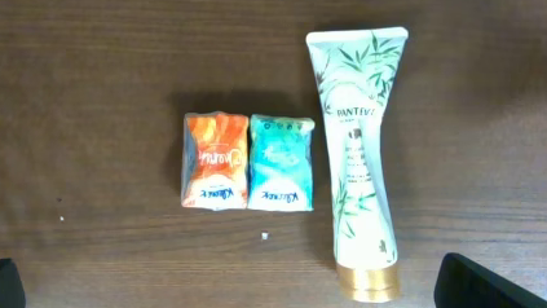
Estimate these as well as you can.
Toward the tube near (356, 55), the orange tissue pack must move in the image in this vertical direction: up.
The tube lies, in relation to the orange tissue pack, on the right side of it in the image.
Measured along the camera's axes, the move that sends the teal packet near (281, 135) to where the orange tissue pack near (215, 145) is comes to 2.0 inches left, 0.3 inches down and 0.1 inches forward.
